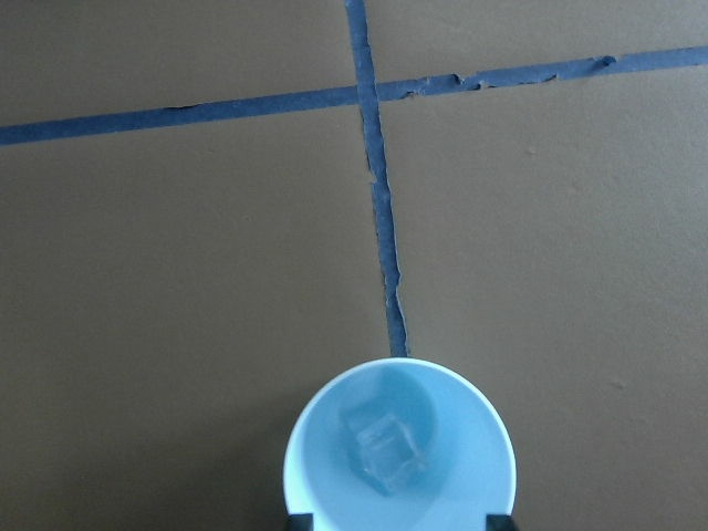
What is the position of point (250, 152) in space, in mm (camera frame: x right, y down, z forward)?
(-54, -57, 262)

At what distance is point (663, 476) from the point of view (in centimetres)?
25.2

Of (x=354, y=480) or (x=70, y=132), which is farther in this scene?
(x=70, y=132)

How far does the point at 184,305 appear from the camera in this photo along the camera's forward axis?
25.5 cm

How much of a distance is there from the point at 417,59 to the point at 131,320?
0.198 meters

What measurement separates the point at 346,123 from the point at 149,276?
12.6 cm

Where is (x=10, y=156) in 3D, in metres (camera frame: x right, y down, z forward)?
(-0.176, -0.055, 0.260)

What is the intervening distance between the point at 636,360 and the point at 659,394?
0.067 ft

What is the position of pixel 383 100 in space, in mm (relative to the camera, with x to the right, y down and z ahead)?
(14, -85, 266)

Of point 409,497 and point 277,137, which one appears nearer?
point 409,497

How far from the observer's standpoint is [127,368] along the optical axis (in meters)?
0.252

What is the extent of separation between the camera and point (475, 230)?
0.261 meters

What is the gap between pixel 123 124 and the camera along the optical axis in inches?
10.32

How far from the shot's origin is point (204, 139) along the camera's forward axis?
0.262 meters

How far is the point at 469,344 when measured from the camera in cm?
25.6

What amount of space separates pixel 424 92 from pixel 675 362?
0.615 feet

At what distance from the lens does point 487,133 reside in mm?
265

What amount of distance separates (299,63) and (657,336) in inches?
9.08

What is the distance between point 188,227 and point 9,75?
12.3cm

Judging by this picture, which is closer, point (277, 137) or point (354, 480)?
point (354, 480)

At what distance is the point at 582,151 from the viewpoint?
0.265 m
